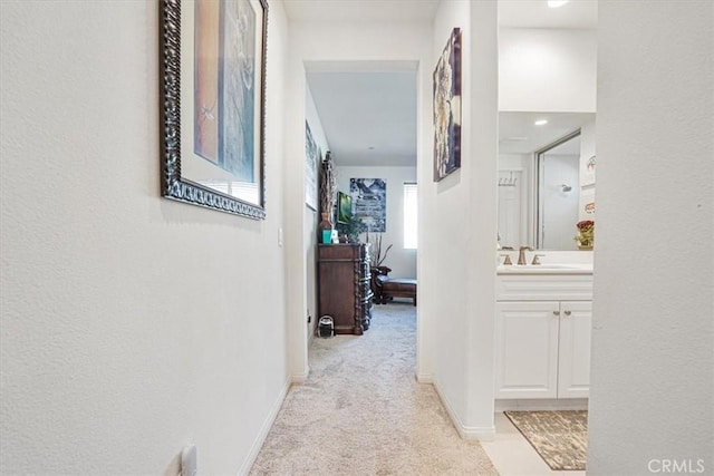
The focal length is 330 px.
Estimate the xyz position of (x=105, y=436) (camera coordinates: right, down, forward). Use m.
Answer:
(-0.49, 0.39, 0.65)

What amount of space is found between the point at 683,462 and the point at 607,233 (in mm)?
423

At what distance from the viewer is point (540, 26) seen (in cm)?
244

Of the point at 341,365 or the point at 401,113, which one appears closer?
the point at 341,365

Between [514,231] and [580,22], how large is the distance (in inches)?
61.4

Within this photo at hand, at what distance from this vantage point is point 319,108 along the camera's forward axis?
4031 millimetres

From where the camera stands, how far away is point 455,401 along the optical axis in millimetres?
1925

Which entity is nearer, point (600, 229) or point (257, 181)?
point (600, 229)

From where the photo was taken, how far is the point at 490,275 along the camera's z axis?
174cm

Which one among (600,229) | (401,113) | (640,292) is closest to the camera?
(640,292)

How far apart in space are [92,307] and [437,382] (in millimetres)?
2196

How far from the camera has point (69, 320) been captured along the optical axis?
0.58 meters

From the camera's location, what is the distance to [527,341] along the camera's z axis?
6.64 feet

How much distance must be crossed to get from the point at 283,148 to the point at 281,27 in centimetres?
80

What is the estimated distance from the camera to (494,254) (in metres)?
1.73

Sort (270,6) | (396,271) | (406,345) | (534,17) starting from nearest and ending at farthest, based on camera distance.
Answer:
(270,6), (534,17), (406,345), (396,271)

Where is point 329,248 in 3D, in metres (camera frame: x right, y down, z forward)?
(-0.31, 0.11, 3.77)

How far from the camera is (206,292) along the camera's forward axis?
1104 millimetres

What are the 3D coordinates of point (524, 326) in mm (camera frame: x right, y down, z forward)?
(1020, 535, 2027)

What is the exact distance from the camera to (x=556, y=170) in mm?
2740

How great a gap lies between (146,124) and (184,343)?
598mm

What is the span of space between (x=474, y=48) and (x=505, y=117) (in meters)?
1.00

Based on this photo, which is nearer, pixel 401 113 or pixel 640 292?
pixel 640 292
